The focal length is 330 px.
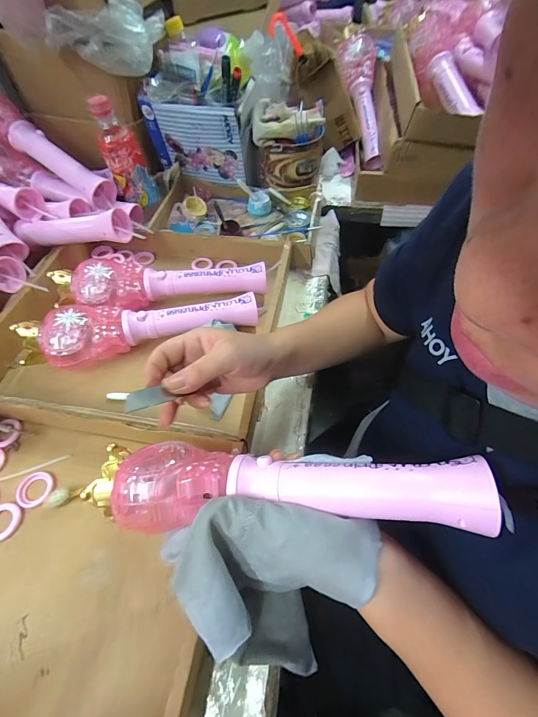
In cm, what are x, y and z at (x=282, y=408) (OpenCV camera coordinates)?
(1.8, 6.5, 42.9)

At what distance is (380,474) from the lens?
237mm

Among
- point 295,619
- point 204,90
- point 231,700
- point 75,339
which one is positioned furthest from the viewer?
point 204,90

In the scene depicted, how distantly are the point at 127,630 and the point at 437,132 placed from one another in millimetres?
807

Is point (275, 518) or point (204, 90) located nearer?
point (275, 518)

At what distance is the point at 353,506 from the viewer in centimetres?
23.7

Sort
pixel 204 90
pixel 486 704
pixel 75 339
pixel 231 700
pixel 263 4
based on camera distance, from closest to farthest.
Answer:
pixel 486 704, pixel 231 700, pixel 75 339, pixel 204 90, pixel 263 4

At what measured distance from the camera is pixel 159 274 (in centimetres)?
48.9

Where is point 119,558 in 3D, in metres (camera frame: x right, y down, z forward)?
(-0.151, 0.201, 0.330)

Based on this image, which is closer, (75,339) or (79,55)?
(75,339)

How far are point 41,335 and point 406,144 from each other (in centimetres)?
66.7

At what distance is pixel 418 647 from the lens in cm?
21.9

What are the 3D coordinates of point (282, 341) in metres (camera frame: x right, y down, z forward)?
(0.013, -0.016, 0.324)

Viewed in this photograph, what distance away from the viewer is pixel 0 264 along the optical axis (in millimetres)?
473

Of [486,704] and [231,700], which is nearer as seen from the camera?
[486,704]

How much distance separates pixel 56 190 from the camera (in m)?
0.565

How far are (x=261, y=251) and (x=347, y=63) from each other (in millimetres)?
531

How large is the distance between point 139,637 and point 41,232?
0.560 meters

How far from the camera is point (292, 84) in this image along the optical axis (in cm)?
65.0

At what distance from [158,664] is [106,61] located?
755 mm

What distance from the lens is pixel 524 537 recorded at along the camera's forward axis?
0.671ft

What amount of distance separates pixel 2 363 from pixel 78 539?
276 millimetres

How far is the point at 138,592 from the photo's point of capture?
1.033 ft
